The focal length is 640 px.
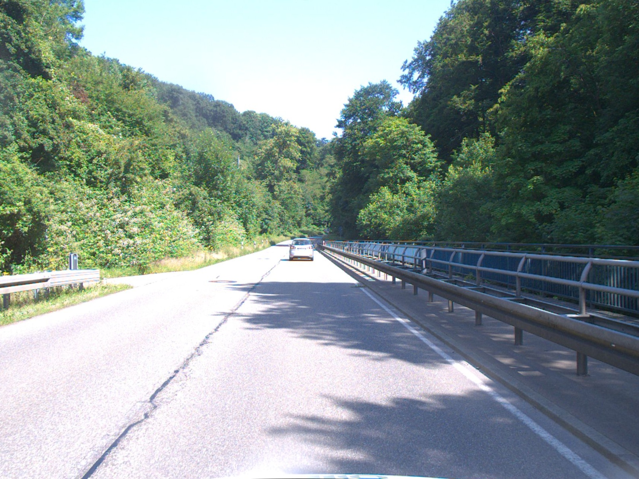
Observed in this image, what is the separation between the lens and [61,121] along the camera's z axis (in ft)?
90.5

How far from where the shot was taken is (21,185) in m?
21.2

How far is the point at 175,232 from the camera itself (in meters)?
37.3

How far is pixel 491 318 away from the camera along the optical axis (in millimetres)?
10398

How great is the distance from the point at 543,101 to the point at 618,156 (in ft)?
18.8

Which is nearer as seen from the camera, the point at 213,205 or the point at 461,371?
the point at 461,371

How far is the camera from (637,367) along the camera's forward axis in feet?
20.6

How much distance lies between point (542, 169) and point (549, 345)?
33.3m

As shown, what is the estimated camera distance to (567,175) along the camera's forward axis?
1457 inches

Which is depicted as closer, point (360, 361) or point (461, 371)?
point (461, 371)

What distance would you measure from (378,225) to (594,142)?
4243 centimetres

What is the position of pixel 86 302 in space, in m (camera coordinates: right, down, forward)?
(-4.95, 1.29, 13.58)

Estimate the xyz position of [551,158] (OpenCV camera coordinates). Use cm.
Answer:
(1405, -468, 3938)

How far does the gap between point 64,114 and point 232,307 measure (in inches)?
738

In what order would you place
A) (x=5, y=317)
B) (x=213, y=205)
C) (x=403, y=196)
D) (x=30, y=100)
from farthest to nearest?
(x=403, y=196)
(x=213, y=205)
(x=30, y=100)
(x=5, y=317)

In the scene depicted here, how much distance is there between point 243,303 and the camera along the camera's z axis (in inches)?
534

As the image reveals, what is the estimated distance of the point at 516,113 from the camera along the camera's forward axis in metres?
36.4

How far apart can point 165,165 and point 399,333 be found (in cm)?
3848

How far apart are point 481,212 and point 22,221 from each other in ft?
110

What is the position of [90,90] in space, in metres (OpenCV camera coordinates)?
(-14.78, -9.13, 41.15)

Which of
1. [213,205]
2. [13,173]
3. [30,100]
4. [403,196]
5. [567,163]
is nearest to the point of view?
[13,173]

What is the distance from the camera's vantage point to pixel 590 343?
7.05 metres

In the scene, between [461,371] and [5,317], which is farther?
[5,317]
